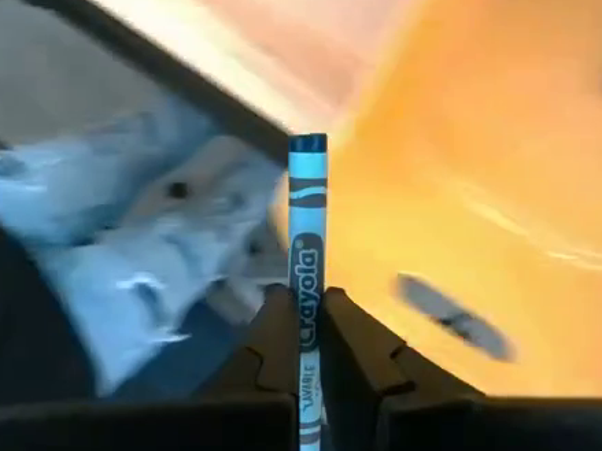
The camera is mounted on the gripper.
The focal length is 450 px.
the spot at (327, 311)–the blue crayon near (306, 259) distance: 14 mm.
the blue crayon near (306, 259)/the spot at (254, 25) farther from lens: The spot at (254, 25).
spatial distance the spot at (229, 84) to the spot at (357, 295): 125 mm.
the spot at (357, 295) distance from viewpoint: 166 mm.
the spot at (40, 424) depth value: 32 mm.
